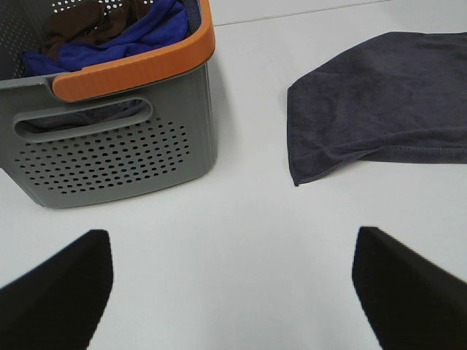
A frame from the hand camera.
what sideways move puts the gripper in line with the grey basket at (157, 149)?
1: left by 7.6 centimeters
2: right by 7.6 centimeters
1
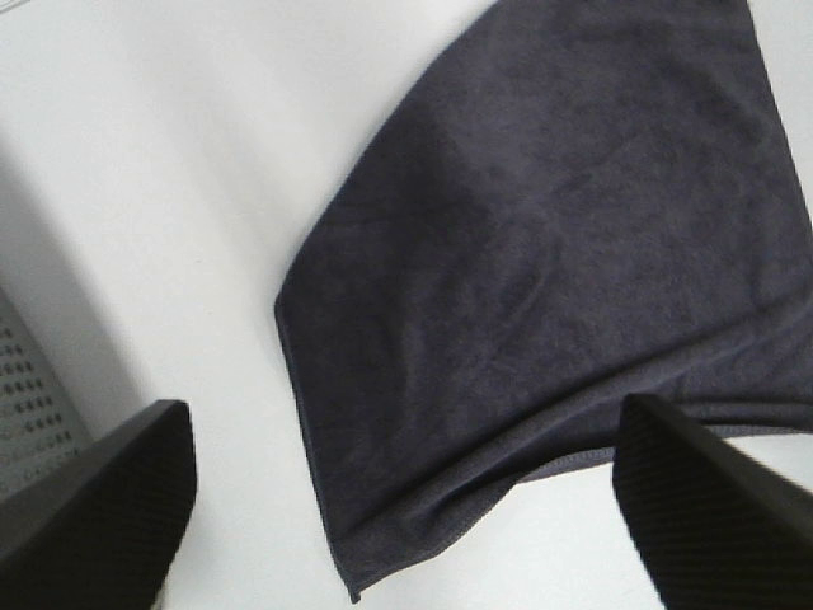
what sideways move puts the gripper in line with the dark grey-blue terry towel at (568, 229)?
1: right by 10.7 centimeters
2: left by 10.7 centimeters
1
